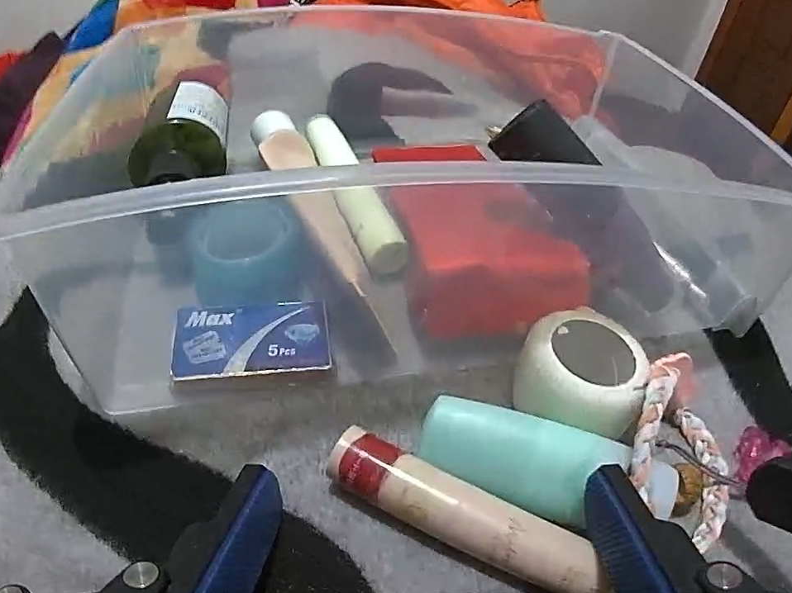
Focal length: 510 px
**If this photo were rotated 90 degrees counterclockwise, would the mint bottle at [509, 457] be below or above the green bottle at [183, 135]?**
Above.

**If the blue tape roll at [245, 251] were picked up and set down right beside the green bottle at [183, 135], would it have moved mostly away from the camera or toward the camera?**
Away from the camera.

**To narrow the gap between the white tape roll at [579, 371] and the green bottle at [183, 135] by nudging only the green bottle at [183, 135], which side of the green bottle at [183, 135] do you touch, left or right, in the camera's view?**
Left.

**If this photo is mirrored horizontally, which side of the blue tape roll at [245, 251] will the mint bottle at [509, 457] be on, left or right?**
Left.

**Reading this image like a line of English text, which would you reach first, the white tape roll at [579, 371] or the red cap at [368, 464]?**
The red cap.

